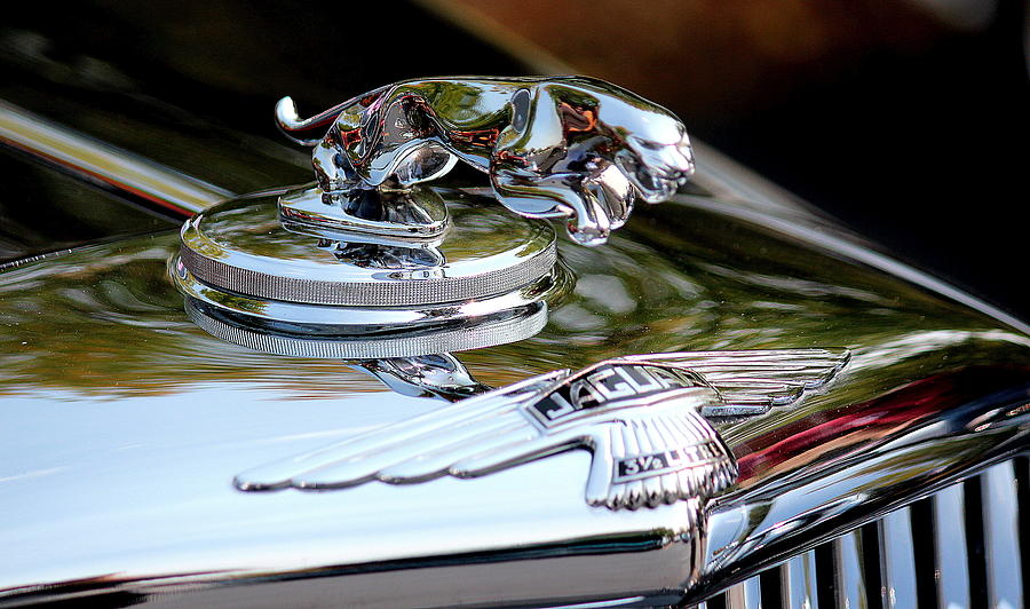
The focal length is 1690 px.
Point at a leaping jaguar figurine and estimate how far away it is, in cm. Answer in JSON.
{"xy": [506, 141], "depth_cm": 54.9}
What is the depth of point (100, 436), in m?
0.517
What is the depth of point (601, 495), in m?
0.514
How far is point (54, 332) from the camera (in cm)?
58.2
